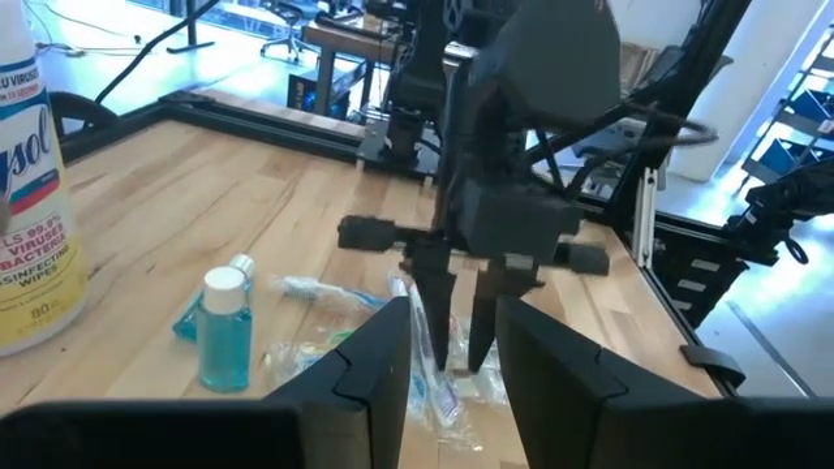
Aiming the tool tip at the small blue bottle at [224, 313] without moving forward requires 13 cm left and 7 cm down.
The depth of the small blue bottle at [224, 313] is 25 cm.
